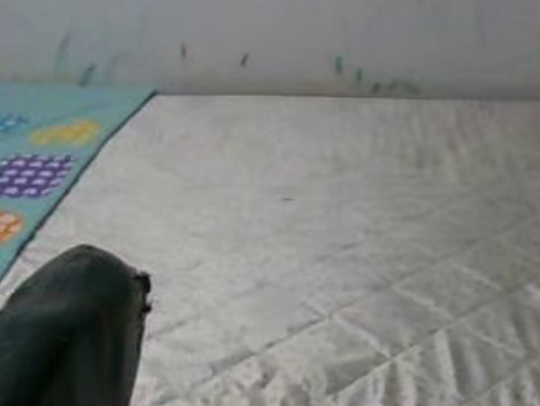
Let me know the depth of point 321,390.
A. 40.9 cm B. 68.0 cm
B
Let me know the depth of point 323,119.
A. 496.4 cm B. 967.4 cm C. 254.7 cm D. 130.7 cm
D
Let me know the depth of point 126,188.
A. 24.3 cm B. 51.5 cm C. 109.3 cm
C
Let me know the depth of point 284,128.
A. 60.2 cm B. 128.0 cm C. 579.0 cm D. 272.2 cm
B
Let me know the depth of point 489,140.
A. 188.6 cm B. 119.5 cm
B
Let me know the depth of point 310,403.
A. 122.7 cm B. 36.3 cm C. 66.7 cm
C
